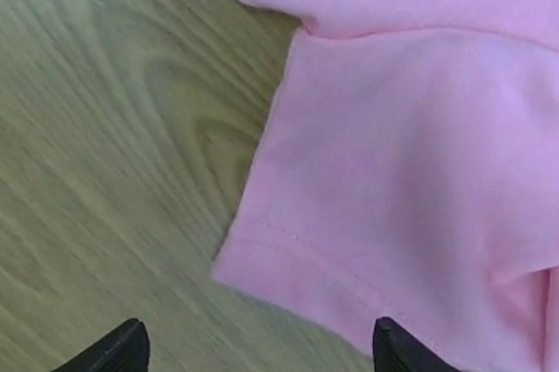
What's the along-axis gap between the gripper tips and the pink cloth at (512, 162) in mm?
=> 41
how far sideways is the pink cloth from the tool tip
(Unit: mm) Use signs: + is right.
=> +68
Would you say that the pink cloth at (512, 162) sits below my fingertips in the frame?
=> no
